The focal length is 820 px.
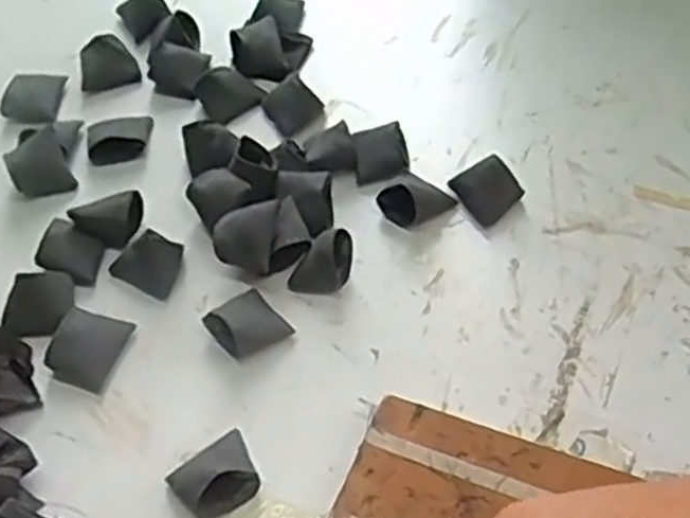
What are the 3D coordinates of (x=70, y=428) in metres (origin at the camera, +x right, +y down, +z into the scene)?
(-0.151, 0.095, 0.481)

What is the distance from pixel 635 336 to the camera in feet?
1.544

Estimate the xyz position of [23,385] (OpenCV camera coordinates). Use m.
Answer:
(-0.181, 0.073, 0.496)

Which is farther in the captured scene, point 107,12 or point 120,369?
point 107,12

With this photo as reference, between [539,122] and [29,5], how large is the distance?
0.430 metres

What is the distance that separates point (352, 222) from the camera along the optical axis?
53.9 cm

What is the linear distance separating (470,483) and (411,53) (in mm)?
354

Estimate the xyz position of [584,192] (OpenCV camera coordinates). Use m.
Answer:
(0.161, -0.045, 0.536)

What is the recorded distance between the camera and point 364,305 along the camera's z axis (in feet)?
1.654

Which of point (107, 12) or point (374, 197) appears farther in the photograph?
point (107, 12)

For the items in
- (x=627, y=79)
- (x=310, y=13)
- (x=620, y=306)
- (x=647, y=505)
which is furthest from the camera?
(x=310, y=13)

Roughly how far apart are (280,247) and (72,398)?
146mm

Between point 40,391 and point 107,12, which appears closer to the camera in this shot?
point 40,391

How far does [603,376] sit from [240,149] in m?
0.275

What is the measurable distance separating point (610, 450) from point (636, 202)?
17.8cm

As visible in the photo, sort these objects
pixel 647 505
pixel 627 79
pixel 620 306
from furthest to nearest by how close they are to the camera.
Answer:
pixel 627 79
pixel 620 306
pixel 647 505

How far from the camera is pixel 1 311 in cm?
53.0

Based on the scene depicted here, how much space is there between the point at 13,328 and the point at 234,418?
150 mm

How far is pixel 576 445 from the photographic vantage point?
434mm

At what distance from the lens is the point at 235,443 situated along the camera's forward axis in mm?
457

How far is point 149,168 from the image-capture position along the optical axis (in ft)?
1.931

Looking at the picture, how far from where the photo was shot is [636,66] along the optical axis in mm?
596

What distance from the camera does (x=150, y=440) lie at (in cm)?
47.1
